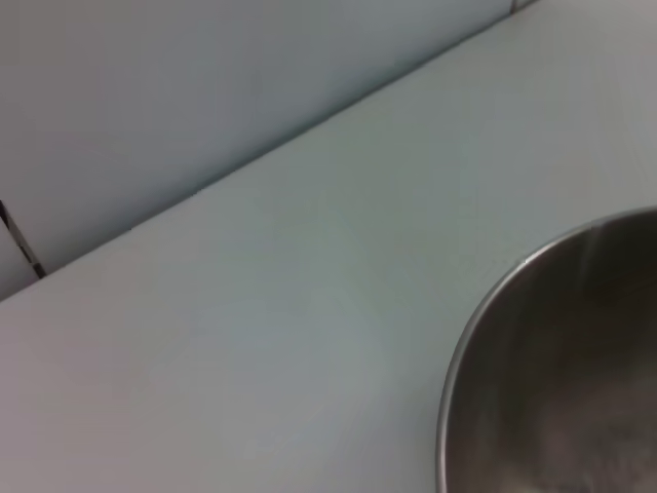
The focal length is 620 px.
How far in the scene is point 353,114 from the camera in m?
0.429

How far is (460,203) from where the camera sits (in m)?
0.369

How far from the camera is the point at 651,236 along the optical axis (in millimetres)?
276

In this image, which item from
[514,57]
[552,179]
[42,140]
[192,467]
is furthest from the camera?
[514,57]

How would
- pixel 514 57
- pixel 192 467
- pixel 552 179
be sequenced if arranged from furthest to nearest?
pixel 514 57 → pixel 552 179 → pixel 192 467

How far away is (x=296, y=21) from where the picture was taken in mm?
378

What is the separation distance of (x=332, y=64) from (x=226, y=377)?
0.228 m

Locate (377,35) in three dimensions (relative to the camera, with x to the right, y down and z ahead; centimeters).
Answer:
(3.9, -14.8, 43.5)

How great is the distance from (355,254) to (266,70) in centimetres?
13.1

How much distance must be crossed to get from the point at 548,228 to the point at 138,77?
23.8 cm

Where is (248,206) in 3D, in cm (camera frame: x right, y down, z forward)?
(-4.4, -2.5, 37.5)

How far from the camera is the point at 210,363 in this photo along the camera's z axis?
30.7 centimetres

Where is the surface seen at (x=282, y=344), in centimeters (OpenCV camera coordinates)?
(-1.9, 4.8, 31.2)

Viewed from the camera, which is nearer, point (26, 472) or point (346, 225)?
point (26, 472)

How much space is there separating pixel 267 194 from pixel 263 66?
0.256ft

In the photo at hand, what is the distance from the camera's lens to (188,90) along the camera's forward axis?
14.07 inches

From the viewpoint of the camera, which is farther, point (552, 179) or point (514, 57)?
point (514, 57)

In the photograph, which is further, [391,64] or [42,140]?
[391,64]

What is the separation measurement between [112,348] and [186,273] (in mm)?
56

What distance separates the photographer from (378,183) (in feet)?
1.258

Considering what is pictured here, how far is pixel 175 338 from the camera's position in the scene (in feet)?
1.042

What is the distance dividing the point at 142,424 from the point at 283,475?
0.070 metres

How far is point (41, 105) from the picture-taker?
1.013 feet
